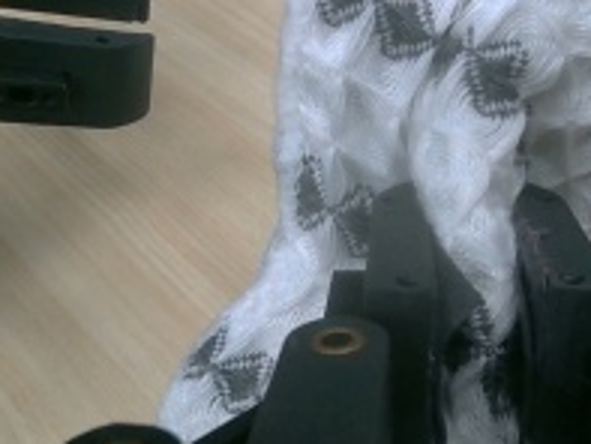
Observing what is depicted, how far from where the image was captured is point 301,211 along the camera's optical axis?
97 millimetres

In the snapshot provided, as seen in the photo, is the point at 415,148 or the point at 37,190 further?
the point at 37,190

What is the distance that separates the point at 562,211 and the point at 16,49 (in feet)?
0.414

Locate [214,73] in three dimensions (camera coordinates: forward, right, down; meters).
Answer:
(0.246, -0.029, -0.055)

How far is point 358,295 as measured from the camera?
81 mm

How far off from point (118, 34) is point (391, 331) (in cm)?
11.9

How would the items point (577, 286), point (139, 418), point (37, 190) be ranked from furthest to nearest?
point (37, 190)
point (139, 418)
point (577, 286)

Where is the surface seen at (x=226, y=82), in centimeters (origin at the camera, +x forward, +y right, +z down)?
(24.2, -2.4, -5.1)

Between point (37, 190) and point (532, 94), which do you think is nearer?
point (532, 94)

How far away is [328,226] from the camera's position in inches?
3.73

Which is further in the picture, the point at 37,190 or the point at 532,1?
the point at 37,190

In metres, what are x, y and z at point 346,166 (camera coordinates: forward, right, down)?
(0.090, 0.007, -0.008)

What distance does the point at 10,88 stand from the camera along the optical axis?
0.519ft

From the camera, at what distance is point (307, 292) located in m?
0.096

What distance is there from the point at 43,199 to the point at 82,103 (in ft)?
0.307

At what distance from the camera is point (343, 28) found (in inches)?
3.32

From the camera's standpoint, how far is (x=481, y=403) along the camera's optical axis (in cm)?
7.5

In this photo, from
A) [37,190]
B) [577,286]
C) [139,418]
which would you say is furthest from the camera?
[37,190]

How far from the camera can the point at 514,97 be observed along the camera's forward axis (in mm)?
75

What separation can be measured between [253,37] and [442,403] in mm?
195

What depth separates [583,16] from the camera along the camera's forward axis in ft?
0.237

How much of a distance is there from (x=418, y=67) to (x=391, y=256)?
24 mm

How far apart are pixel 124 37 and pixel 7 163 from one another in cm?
12.2
